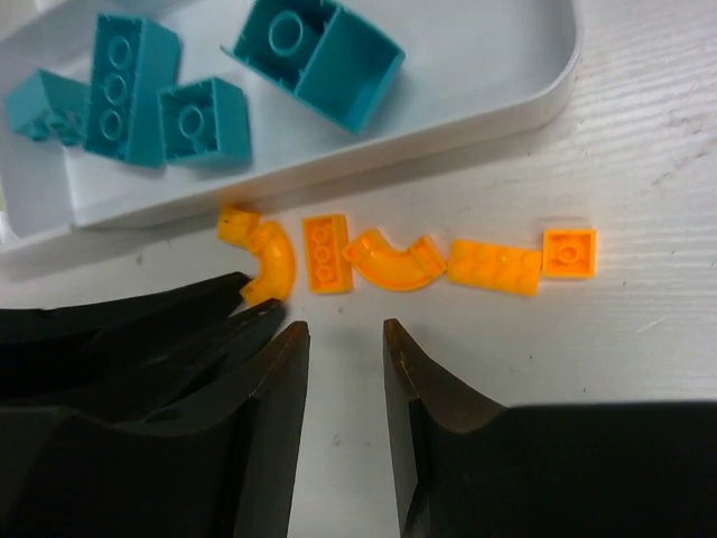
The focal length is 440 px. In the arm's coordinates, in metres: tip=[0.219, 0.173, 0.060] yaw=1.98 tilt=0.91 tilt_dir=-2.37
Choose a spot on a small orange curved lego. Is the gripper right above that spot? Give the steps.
Small orange curved lego: pixel (394, 269)
Going straight down, the gripper lands at: (389, 314)
Gap right in the picture: about 0.005 m
Gap up in the picture: about 0.019 m
Picture right, in the arm's axes = (cos(yaw), sin(yaw)) = (cos(1.98), sin(1.98)) = (-0.398, 0.917)
Picture up, in the arm's axes = (-sin(yaw), cos(yaw)) = (-0.917, -0.398)
Move = gap right * picture right + gap up * picture up = 0.005 * (-0.398, 0.917) + 0.019 * (-0.917, -0.398) = (-0.019, -0.003) m
Goal = tip + move = (0.219, 0.173) + (-0.019, -0.003) = (0.200, 0.170) m
Length of the move = sqrt((-0.019)^2 + (-0.003)^2) = 0.019 m
Lined up (within 0.02 m)? 0.019 < 0.02, so yes
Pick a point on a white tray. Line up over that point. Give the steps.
White tray: pixel (489, 72)
Going straight down, the gripper lands at: (389, 314)
Gap right in the picture: about 0.042 m
Gap up in the picture: about 0.091 m
Picture right, in the arm's axes = (cos(yaw), sin(yaw)) = (cos(1.98), sin(1.98)) = (-0.398, 0.917)
Picture up, in the arm's axes = (-sin(yaw), cos(yaw)) = (-0.917, -0.398)
Move = gap right * picture right + gap up * picture up = 0.042 * (-0.398, 0.917) + 0.091 * (-0.917, -0.398) = (-0.100, 0.002) m
Goal = tip + move = (0.219, 0.173) + (-0.100, 0.002) = (0.119, 0.175) m
Length of the move = sqrt((-0.100)^2 + 0.002^2) = 0.100 m
Lined up before moving (within 0.02 m)? 0.100 >= 0.02, so no
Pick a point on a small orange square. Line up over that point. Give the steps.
Small orange square: pixel (568, 249)
Going straight down, the gripper lands at: (389, 314)
Gap right in the picture: about 0.068 m
Gap up in the picture: about 0.026 m
Picture right, in the arm's axes = (cos(yaw), sin(yaw)) = (cos(1.98), sin(1.98)) = (-0.398, 0.917)
Picture up, in the arm's axes = (-sin(yaw), cos(yaw)) = (-0.917, -0.398)
Move = gap right * picture right + gap up * picture up = 0.068 * (-0.398, 0.917) + 0.026 * (-0.917, -0.398) = (-0.051, 0.052) m
Goal = tip + move = (0.219, 0.173) + (-0.051, 0.052) = (0.168, 0.225) m
Length of the move = sqrt((-0.051)^2 + 0.052^2) = 0.073 m
Lined up before moving (within 0.02 m)? 0.073 >= 0.02, so no
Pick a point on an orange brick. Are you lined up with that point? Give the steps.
Orange brick: pixel (499, 268)
Going straight down, the gripper lands at: (389, 314)
Gap right in the picture: about 0.046 m
Gap up in the picture: about 0.019 m
Picture right, in the arm's axes = (cos(yaw), sin(yaw)) = (cos(1.98), sin(1.98)) = (-0.398, 0.917)
Picture up, in the arm's axes = (-sin(yaw), cos(yaw)) = (-0.917, -0.398)
Move = gap right * picture right + gap up * picture up = 0.046 * (-0.398, 0.917) + 0.019 * (-0.917, -0.398) = (-0.036, 0.035) m
Goal = tip + move = (0.219, 0.173) + (-0.036, 0.035) = (0.183, 0.208) m
Length of the move = sqrt((-0.036)^2 + 0.035^2) = 0.050 m
Lined up (within 0.02 m)? 0.050 >= 0.02, so no
